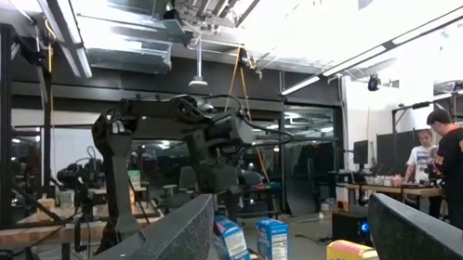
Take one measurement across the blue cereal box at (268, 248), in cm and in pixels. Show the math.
Physical size ~ 6.9 cm
Endpoints: (257, 248), (287, 248)
Size in pixels = 287 - 257 = 30 px
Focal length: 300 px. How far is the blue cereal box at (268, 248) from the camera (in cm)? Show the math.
Depth = focal length * physical size / size in pixels = 300 * 6.9 / 30 = 69.0 cm
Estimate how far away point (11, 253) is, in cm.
154.1
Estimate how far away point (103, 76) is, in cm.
431.2
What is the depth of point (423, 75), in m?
4.724
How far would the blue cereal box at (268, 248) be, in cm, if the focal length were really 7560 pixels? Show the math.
Depth = focal length * physical size / size in pixels = 7560 * 6.9 / 30 = 1738.8 cm
